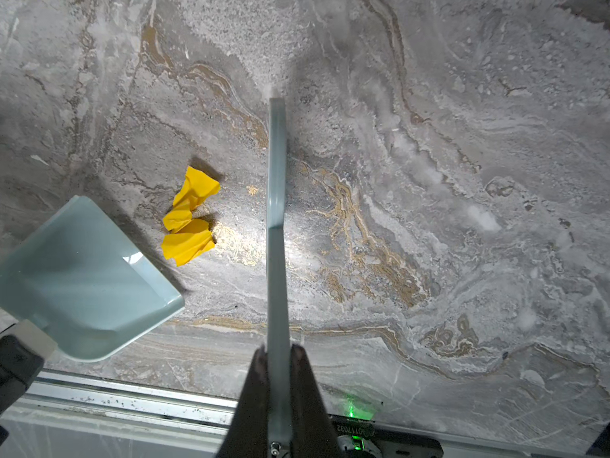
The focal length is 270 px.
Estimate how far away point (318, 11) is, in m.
0.185
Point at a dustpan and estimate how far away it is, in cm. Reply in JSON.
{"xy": [78, 282], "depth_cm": 27.1}
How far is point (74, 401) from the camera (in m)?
0.337
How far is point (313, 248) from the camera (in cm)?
24.4
